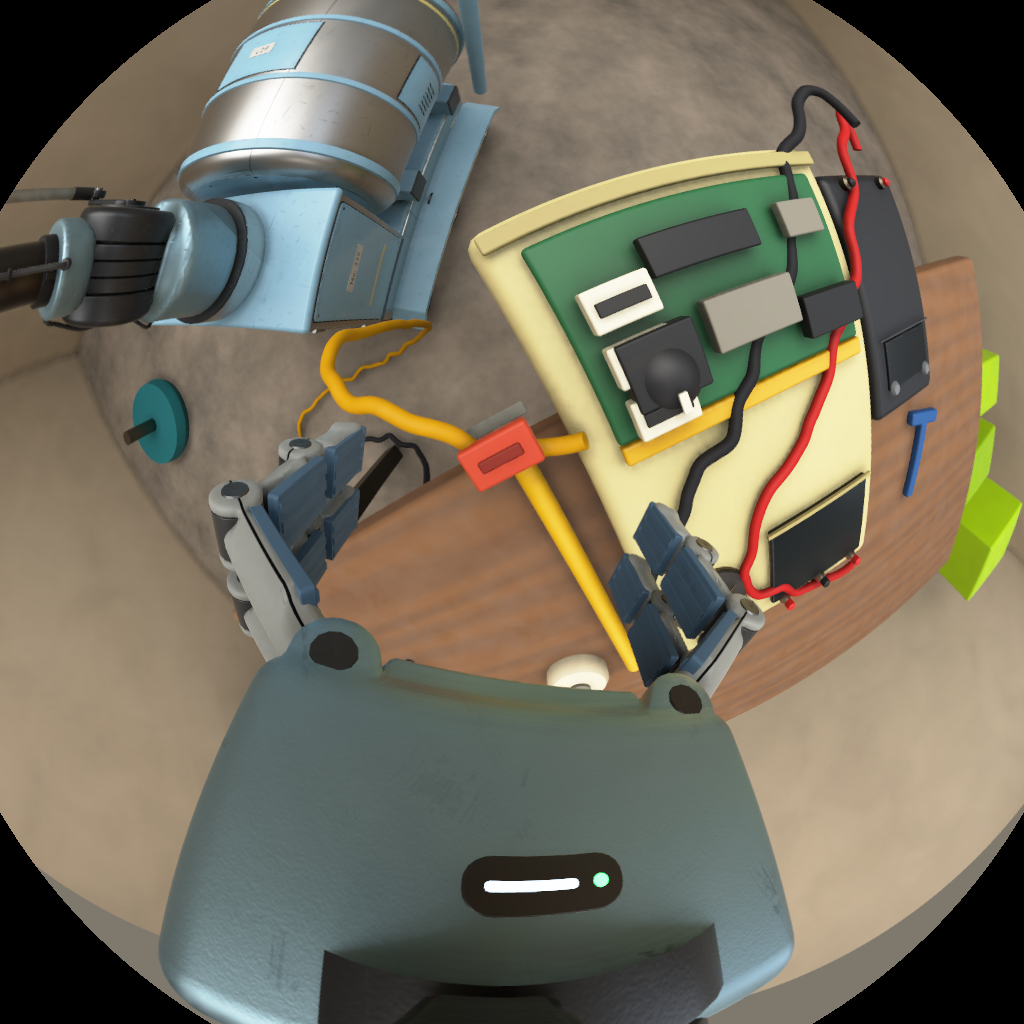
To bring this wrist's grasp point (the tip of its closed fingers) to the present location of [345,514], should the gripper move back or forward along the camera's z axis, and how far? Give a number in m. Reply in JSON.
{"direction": "back", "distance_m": 0.020}

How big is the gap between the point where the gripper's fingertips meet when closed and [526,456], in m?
0.107

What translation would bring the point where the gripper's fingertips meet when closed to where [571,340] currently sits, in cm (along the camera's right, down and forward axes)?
(4.5, -11.6, 7.1)

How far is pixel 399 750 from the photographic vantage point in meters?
0.036

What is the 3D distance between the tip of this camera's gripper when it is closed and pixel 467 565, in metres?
0.244

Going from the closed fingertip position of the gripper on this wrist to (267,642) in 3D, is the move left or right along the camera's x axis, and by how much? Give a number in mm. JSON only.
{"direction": "left", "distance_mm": 59}

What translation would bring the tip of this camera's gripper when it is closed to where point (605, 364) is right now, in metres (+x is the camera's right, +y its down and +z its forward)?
(0.069, -0.102, 0.077)

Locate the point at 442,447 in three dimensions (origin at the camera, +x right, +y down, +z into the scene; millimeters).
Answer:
(-224, -208, 1125)

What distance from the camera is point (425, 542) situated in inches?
14.45

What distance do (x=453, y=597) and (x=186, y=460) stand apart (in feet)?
5.125

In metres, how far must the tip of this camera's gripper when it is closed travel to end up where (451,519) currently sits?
0.212

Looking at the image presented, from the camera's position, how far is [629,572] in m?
0.149

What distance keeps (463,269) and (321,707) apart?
3.588 ft

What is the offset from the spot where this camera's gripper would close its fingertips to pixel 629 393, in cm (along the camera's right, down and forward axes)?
(8.5, -8.1, 7.7)

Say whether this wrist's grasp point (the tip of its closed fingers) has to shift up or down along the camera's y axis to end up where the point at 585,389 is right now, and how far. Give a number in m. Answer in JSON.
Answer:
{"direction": "up", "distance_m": 0.089}

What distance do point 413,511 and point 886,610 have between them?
1.035m

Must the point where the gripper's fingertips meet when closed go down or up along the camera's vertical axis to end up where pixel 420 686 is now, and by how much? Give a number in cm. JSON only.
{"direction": "down", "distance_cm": 2.6}

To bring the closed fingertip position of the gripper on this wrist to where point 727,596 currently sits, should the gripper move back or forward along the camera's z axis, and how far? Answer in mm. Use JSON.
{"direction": "back", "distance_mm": 50}

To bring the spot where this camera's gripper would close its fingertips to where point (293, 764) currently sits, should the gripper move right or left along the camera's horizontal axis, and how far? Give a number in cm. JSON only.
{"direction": "left", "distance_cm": 2.0}

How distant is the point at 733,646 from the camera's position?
0.080 m
